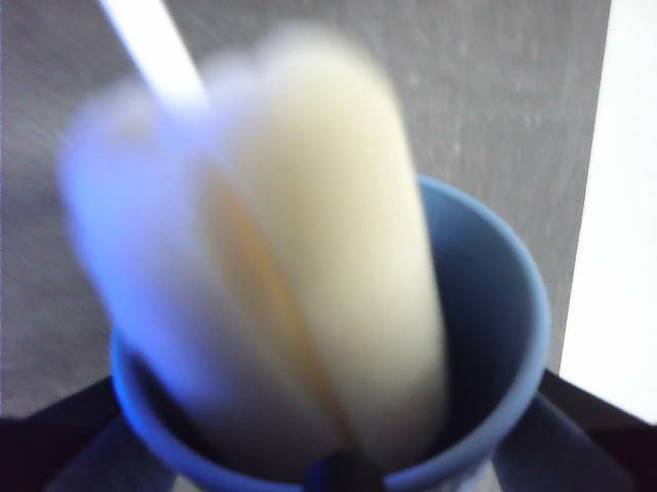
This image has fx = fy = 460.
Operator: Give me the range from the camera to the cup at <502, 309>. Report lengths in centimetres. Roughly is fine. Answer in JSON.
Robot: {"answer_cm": 9}
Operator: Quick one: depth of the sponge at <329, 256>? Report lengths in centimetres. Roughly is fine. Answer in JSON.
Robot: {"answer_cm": 10}
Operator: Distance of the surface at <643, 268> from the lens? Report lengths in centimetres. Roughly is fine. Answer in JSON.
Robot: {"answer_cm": 64}
